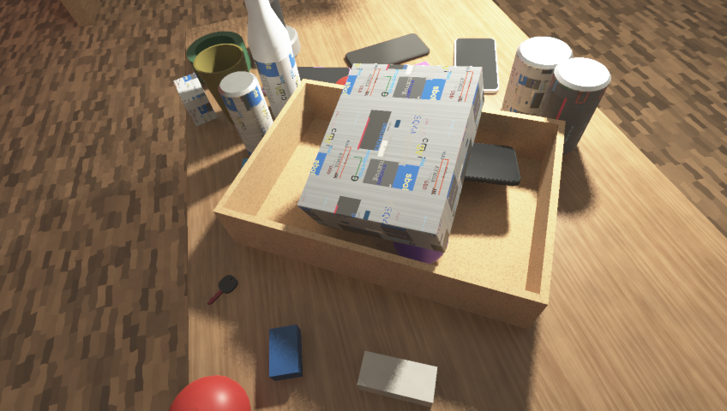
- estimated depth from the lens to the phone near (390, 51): 0.73 m
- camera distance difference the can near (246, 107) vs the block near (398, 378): 0.13 m
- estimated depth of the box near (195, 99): 0.63 m
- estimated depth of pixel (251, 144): 0.57 m
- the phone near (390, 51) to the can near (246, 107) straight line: 0.34 m
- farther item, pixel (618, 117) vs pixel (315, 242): Pixel (618, 117)
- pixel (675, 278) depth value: 0.45 m
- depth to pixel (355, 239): 0.51 m
